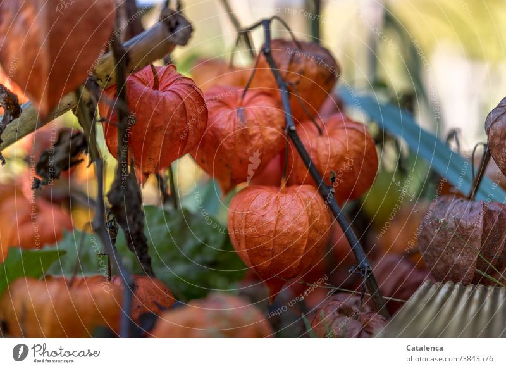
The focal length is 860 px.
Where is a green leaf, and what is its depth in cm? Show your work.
Position in the image: (187, 252)
Edge pixels: (120, 233), (241, 277)
Size in the image = sqrt((241 - 120)**2 + (277 - 233)**2) = 129 px
Actual size ~ 6.9 cm
Depth = focal length * actual size / size in the image = 860 * 6.9 / 129 = 46.0 cm
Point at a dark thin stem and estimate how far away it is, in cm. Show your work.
Position in the image: (322, 187)
Edge pixels: (262, 22), (383, 316)
Size in the image = sqrt((383 - 262)**2 + (316 - 22)**2) = 318 px
Actual size ~ 15.2 cm
Depth = focal length * actual size / size in the image = 860 * 15.2 / 318 = 41.1 cm
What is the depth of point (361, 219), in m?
0.534
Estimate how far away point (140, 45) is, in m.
0.383
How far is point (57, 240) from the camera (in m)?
0.462
